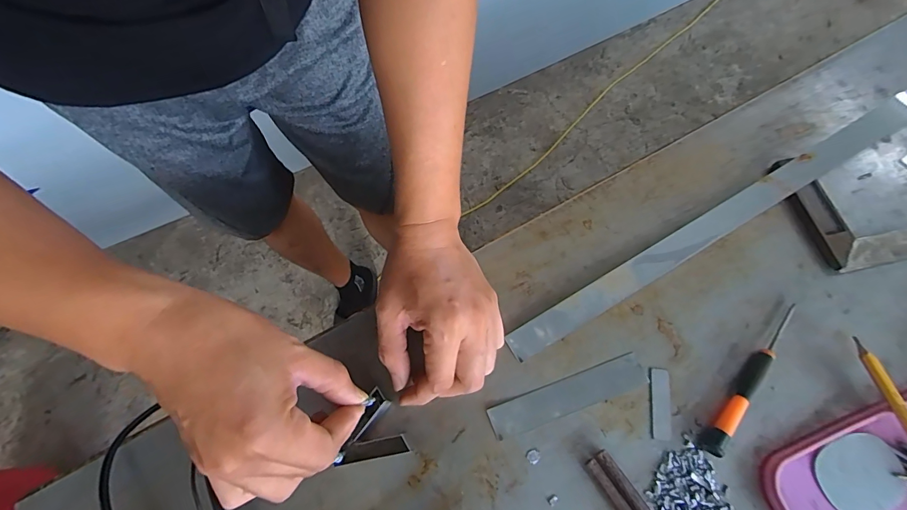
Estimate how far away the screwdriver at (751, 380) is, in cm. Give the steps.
Edge pixels: (793, 304), (711, 454)
Actual size across the line of sight ≈ 13.3 cm
Apparent size = √((793 − 711)² + (454 − 304)²) = 171 px
Focal length ≈ 410 px
Distance = focal length × actual size ÷ apparent size = 410 × 13.3 ÷ 171 = 31.9 cm
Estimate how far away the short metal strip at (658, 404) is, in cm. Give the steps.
Edge pixels: (658, 368), (662, 440)
Actual size across the line of sight ≈ 5.7 cm
Apparent size = √((662 − 658)² + (440 − 368)²) = 72 px
Distance = focal length × actual size ÷ apparent size = 410 × 5.7 ÷ 72 = 32.5 cm
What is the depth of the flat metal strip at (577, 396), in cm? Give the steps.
Edge pixels: (491, 426), (642, 366)
Actual size across the line of sight ≈ 12.8 cm
Apparent size = √((642 − 491)² + (426 − 366)²) = 162 px
Distance = focal length × actual size ÷ apparent size = 410 × 12.8 ÷ 162 = 32.4 cm
